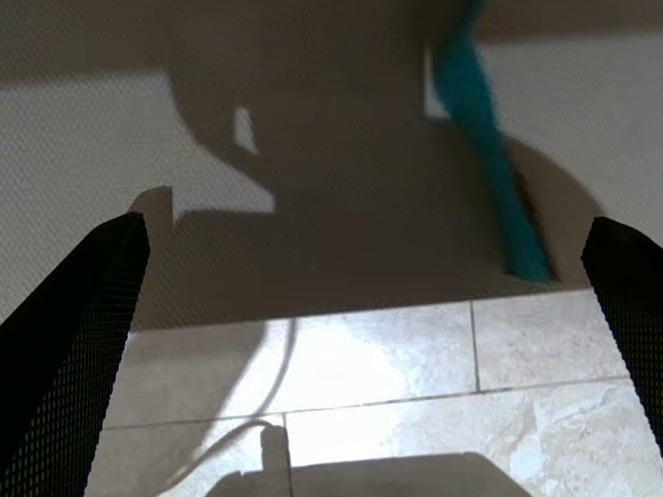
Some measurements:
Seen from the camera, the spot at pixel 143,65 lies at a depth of 16.8cm.
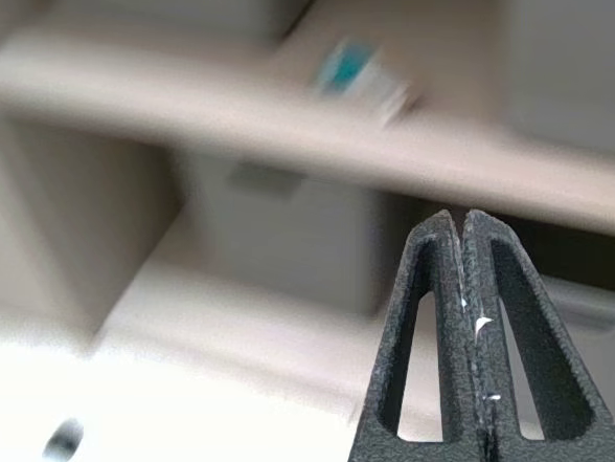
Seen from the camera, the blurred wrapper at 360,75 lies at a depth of 65.2cm.
